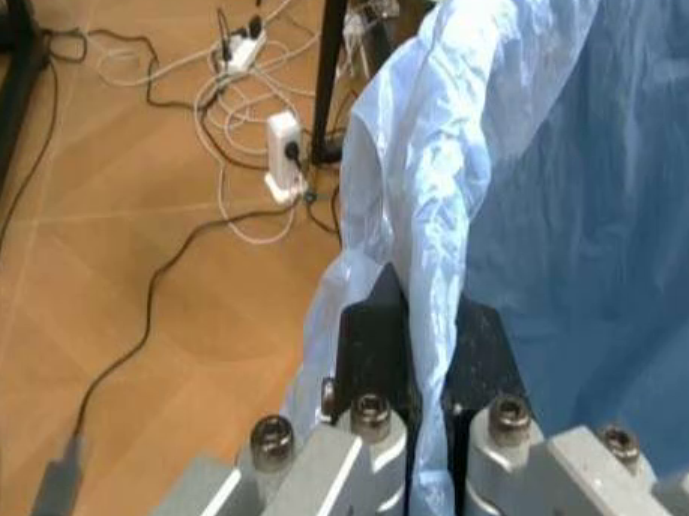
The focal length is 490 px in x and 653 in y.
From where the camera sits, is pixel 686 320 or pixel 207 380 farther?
pixel 207 380

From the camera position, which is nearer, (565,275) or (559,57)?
(559,57)

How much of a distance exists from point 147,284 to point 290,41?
0.923 m

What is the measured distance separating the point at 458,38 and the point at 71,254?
4.101ft

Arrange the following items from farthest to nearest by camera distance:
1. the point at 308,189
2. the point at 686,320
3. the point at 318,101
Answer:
the point at 308,189 > the point at 318,101 > the point at 686,320

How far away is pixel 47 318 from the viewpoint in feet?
3.522

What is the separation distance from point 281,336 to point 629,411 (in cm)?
91.6

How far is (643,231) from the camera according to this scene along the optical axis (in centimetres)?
18.3

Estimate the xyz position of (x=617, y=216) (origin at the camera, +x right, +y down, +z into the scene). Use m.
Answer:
(0.107, -0.012, 0.184)

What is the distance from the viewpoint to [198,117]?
149.3 cm

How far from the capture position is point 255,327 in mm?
1089

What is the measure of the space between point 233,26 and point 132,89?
1.409 ft

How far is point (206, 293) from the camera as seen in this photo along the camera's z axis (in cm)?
113.5

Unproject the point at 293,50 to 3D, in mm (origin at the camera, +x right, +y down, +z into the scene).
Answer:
(-173, -541, 1738)

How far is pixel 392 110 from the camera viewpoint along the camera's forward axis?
137 millimetres

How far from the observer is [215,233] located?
124.0cm

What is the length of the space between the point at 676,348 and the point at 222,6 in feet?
6.318

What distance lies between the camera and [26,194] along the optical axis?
127.7 centimetres

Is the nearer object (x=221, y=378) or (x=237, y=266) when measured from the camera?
(x=221, y=378)

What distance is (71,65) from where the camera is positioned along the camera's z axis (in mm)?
1602

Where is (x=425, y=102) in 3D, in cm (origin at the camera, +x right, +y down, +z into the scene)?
(1.9, -2.7, 11.5)

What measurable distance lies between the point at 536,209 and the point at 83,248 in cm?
121.9

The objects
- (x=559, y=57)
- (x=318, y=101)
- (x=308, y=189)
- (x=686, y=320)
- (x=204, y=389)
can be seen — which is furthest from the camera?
(x=308, y=189)
